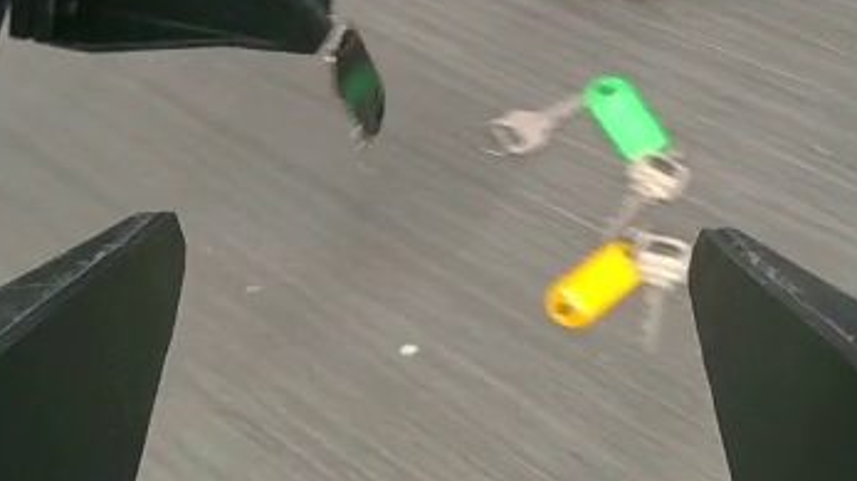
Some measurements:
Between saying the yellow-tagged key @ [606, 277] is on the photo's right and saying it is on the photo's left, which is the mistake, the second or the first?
the second
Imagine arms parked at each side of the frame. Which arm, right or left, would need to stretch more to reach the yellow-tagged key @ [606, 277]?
left
